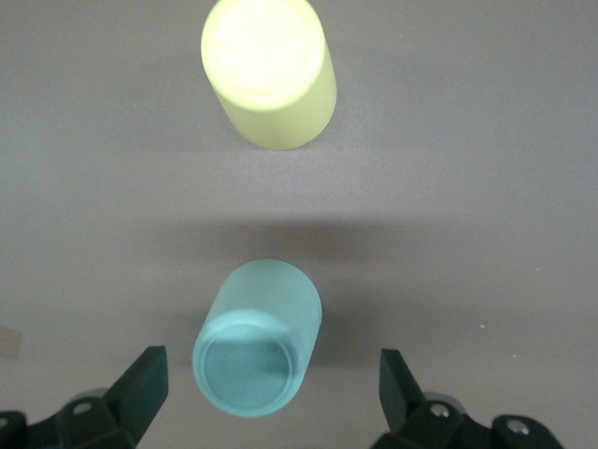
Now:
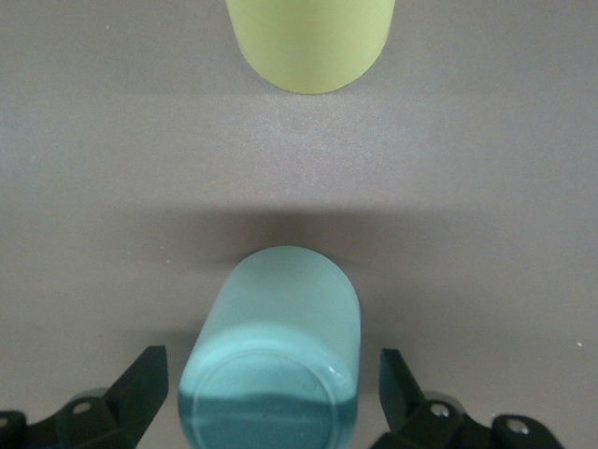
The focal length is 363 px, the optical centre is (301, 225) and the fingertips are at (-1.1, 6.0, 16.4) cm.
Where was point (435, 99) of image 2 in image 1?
[370, 152]
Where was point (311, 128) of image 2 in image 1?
[282, 173]
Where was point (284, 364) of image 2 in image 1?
[262, 335]
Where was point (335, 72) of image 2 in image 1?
[295, 138]
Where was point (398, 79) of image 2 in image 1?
[343, 138]
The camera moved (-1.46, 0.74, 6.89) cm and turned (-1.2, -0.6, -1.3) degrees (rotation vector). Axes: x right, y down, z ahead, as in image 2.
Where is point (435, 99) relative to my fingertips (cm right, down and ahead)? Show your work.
Match in image 1: (370, 152)
Lens distortion: small
Corrected for the turn = (370, 152) rotated by (1.2, 0.6, 1.3) degrees = (376, 146)
Disparity in x = 376 - 435 = -59 px
Pixels from centre = 376 - 301 = 75 px
Depth = (focal length * move right - pixels from centre * move ahead) / disparity = (363 * (-1.46) - 75 * 6.89) / (-59) = (-529.98 - 516.75) / (-59) = -1046.73 / (-59) = 17.7 cm
Right of the camera = (x - centre x) * depth / focal length = (435 - 301) * 17.7 / 363 = 6.5 cm
Down from the camera = (y - centre y) * depth / focal length = (99 - 225) * 17.7 / 363 = -6.1 cm
Offset = (right, down, depth) - fingertips = (6.5, -6.1, 17.7) - (-1.1, 6.0, 16.4) = (7.6, -12.1, 1.3) cm
Between the fingers? no
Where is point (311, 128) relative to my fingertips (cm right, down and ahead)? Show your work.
Match in image 1: (282, 173)
Lens distortion: small
Corrected for the turn = (282, 173) rotated by (1.2, 0.6, 1.3) degrees = (287, 165)
Disparity in y = 165 - 128 = 37 px
Pixels from centre = 165 - 225 = -60 px
Depth = (focal length * move down - pixels from centre * move ahead) / disparity = (363 * 0.74 - (-60) * 6.89) / 37 = (268.62 - (-413.4)) / 37 = 682.02 / 37 = 18.4 cm
Right of the camera = (x - centre x) * depth / focal length = (311 - 301) * 18.4 / 363 = 0.5 cm
Down from the camera = (y - centre y) * depth / focal length = (128 - 225) * 18.4 / 363 = -4.9 cm
Offset = (right, down, depth) - fingertips = (0.5, -4.9, 18.4) - (-1.1, 6.0, 16.4) = (1.6, -10.9, 2.0) cm
Between the fingers? no
